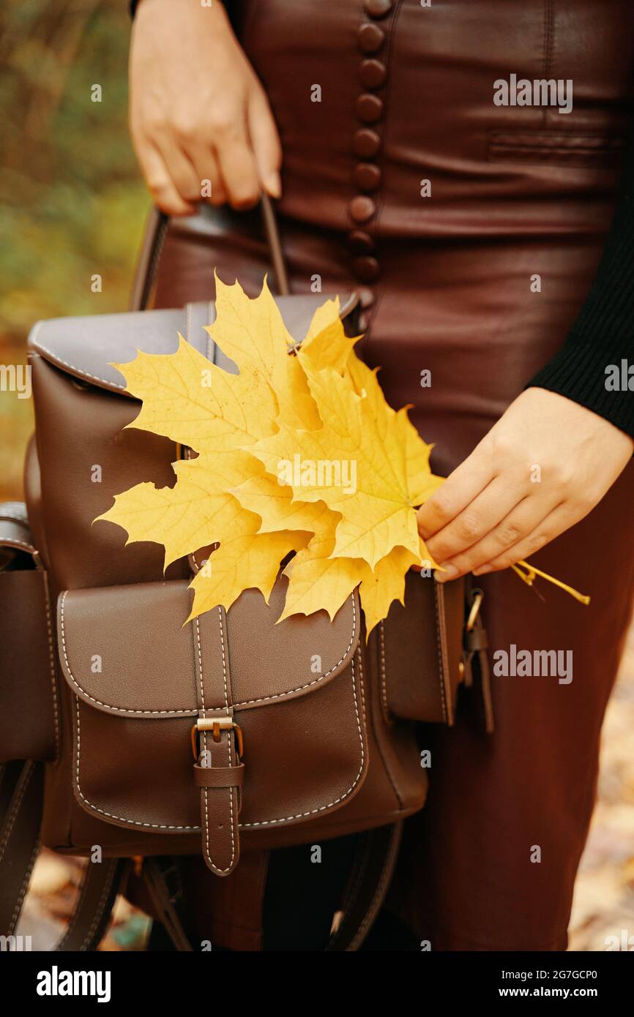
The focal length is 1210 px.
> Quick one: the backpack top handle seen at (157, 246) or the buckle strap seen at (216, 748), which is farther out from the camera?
the backpack top handle
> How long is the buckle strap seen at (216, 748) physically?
143 mm
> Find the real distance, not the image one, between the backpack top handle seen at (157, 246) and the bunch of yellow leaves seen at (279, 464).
220 mm
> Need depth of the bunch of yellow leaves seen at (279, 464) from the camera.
634 mm
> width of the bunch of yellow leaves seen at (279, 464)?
183 mm
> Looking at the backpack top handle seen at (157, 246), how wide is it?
92 mm
